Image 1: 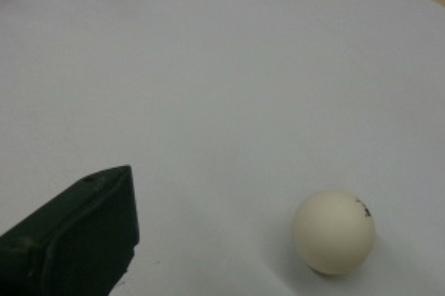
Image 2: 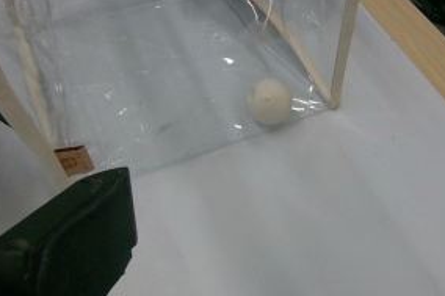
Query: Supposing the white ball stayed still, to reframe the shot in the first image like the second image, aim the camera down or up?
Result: Down
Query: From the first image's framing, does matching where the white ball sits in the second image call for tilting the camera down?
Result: Yes
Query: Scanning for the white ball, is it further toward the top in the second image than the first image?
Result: Yes
